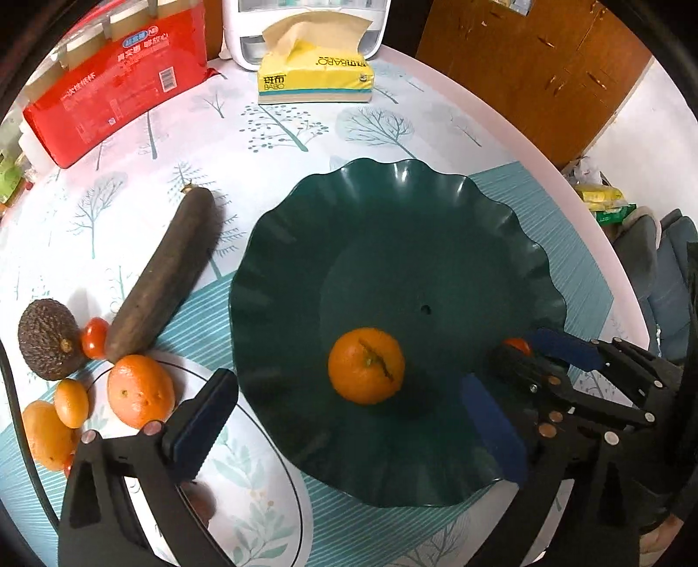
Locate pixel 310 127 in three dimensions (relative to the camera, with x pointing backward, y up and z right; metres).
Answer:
(-0.237, 0.174, -0.038)

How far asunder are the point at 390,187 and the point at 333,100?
0.170 meters

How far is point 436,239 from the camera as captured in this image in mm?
193

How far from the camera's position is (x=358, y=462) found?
12.1 cm

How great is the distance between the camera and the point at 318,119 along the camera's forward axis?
0.244 meters

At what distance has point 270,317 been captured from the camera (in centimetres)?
14.5

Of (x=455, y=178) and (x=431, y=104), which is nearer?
(x=455, y=178)

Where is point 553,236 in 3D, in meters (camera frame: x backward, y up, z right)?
(-0.231, 0.066, 0.231)

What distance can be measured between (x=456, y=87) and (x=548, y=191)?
0.874 feet

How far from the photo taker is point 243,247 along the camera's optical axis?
178mm

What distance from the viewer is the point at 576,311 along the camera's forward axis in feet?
0.651

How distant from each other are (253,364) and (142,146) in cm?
29.7

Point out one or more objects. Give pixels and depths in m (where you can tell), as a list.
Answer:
- dark green scalloped bowl (391, 175): 0.191 m
- white appliance (313, 4)
- small red tomato (518, 346)
- cherry tomato (94, 336)
- dark cucumber (160, 279): 0.130 m
- orange (365, 365): 0.122 m

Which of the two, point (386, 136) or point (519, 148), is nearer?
point (386, 136)

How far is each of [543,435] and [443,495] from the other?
0.081m

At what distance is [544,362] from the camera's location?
0.382ft

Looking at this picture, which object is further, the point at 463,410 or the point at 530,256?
the point at 530,256

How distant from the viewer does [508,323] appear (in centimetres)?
17.4
